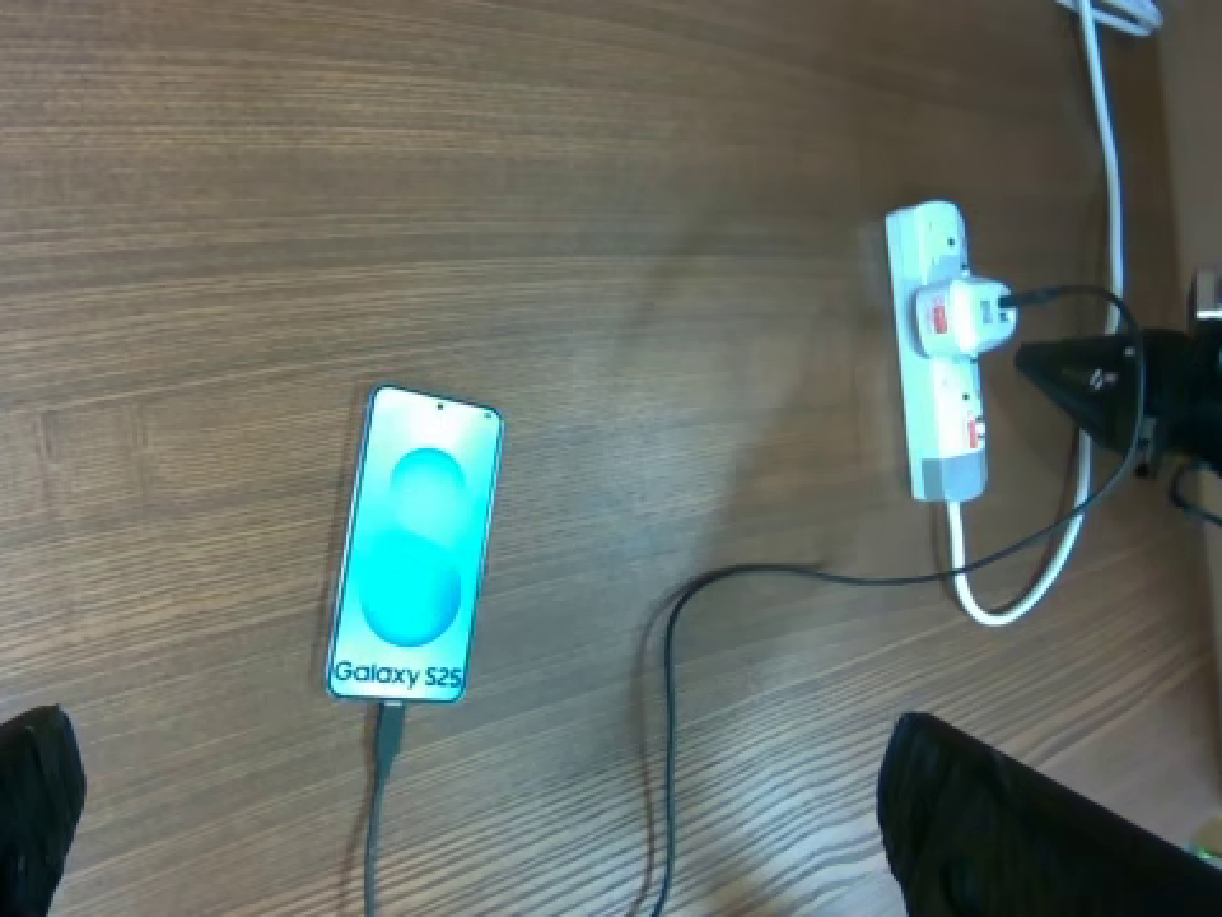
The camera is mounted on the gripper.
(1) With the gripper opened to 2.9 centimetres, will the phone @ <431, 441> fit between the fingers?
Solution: no
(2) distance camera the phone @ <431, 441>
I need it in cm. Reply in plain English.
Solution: Somewhere near 40 centimetres.
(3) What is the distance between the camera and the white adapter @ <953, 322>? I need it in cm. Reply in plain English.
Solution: Roughly 52 centimetres from the viewpoint.
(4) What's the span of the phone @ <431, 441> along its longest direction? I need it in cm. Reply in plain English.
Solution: Estimated 14 centimetres.
